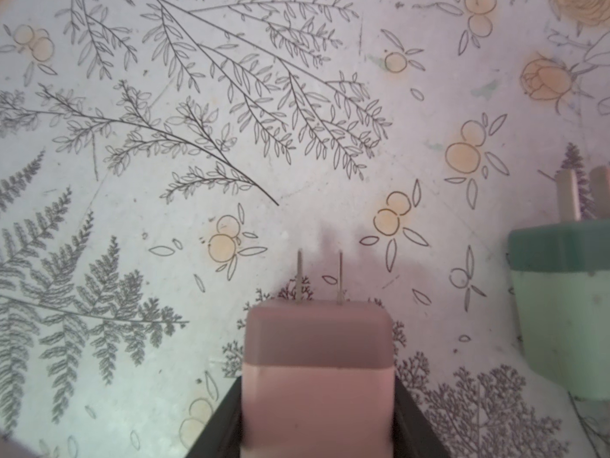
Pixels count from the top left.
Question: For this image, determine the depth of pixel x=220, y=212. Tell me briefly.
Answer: 11.0 cm.

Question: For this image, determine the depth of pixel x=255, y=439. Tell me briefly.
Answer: 7.4 cm.

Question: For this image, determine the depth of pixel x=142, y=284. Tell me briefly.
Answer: 10.9 cm.

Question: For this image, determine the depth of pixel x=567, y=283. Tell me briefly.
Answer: 7.7 cm.

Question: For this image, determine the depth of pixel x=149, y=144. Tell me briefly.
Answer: 11.4 cm.

